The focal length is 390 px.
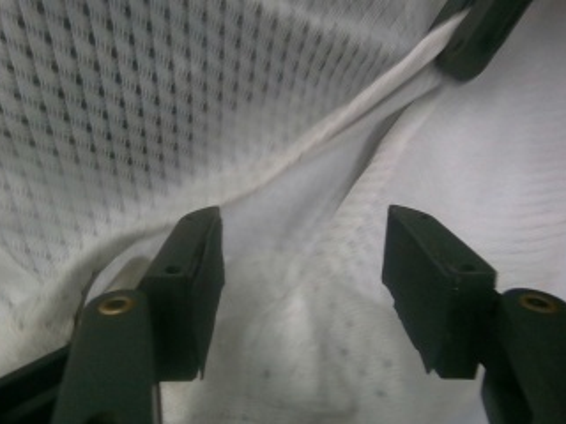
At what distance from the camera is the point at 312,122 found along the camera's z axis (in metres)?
0.171

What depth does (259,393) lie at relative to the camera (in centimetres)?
11.9

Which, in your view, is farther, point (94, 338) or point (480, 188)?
point (480, 188)

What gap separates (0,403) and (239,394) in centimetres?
7.2

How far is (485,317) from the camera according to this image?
2.76 inches

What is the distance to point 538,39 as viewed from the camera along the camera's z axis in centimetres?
20.7

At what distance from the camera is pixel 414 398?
0.119 meters

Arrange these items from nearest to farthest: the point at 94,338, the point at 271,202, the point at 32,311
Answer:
the point at 94,338, the point at 32,311, the point at 271,202

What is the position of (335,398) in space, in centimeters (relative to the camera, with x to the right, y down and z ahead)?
(1.6, 5.8, 12.0)

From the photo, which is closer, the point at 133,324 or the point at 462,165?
the point at 133,324

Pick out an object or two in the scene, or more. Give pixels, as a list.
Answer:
- mesh (299, 292)

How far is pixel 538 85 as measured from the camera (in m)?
0.193

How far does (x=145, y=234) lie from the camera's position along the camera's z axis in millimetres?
131

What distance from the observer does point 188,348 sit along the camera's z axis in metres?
0.072

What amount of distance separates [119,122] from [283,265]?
8.1 centimetres

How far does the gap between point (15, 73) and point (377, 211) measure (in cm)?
13.5

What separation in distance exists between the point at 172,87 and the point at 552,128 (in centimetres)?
17.1

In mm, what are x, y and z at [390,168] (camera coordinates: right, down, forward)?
(44, -18, 162)
